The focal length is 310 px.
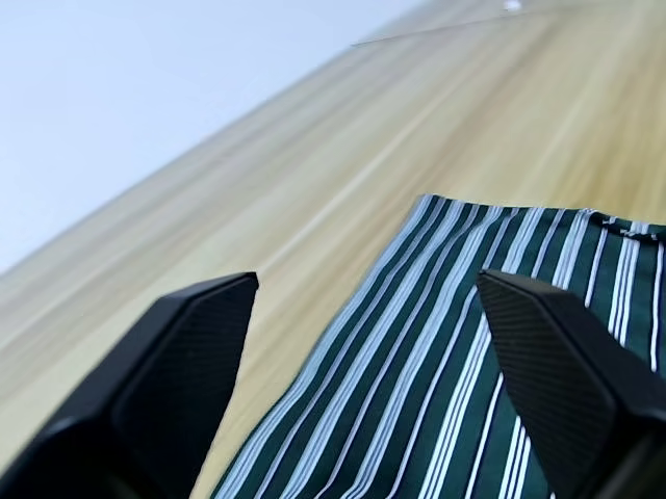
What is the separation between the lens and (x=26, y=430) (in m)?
0.257

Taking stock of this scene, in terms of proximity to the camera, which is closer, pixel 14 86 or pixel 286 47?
pixel 14 86

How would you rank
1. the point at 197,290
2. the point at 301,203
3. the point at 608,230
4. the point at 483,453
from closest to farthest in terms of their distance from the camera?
1. the point at 197,290
2. the point at 483,453
3. the point at 608,230
4. the point at 301,203

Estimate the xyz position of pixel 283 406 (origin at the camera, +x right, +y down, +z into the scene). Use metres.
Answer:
(-0.038, 0.092, 0.205)

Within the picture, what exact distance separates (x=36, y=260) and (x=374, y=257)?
1.781 ft

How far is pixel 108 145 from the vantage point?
535mm

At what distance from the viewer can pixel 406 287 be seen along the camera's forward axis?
236mm

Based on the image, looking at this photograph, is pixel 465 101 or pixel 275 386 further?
pixel 465 101

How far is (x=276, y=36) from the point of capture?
66.4cm

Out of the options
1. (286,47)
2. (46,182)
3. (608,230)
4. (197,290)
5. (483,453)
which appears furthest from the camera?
(286,47)

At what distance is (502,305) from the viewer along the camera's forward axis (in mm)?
83

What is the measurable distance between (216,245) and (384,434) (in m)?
0.272

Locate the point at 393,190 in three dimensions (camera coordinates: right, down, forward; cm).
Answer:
(5.3, -7.7, 32.0)

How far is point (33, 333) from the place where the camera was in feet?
1.172

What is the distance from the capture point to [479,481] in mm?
147

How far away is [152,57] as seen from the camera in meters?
0.531

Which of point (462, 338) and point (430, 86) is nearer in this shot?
point (462, 338)

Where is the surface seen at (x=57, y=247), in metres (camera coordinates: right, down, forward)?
(-0.441, -0.028, 0.488)

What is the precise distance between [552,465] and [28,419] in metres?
0.382

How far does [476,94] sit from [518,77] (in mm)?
54

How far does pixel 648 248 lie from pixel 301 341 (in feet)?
0.774

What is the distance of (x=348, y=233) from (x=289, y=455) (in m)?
0.187

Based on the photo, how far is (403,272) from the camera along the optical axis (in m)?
0.246
